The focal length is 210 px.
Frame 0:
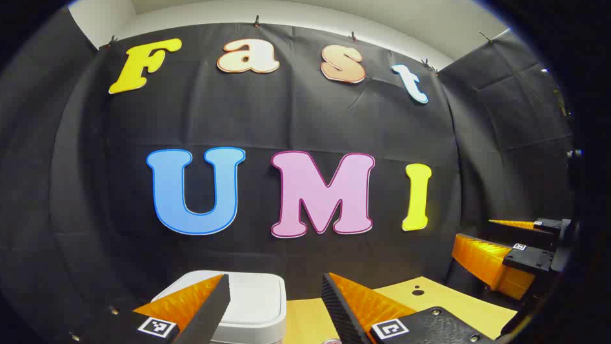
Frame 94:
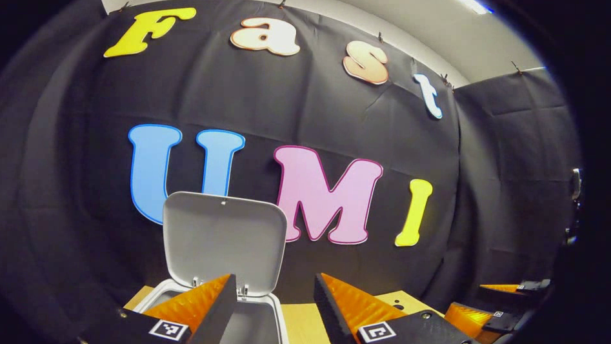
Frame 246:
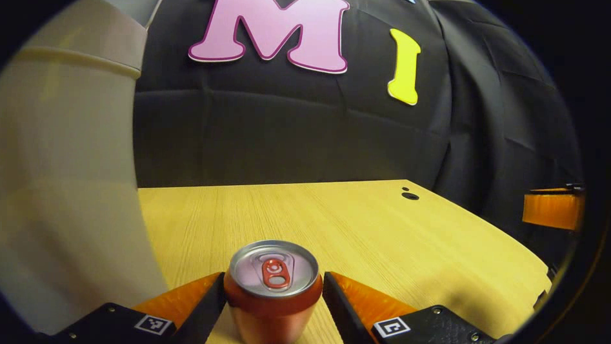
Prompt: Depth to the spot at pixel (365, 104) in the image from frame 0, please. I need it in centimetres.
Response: Approximately 74.4 centimetres.

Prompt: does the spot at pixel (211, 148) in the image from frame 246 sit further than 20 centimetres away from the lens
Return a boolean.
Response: True

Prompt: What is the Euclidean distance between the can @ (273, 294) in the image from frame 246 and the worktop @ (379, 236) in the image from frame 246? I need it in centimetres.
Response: They're about 29.8 centimetres apart.

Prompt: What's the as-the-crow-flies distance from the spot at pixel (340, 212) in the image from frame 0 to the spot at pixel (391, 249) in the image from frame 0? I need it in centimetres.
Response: About 29.3 centimetres.

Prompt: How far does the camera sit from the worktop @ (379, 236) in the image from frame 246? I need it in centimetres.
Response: The camera is 33.6 centimetres from the worktop @ (379, 236) in the image from frame 246.

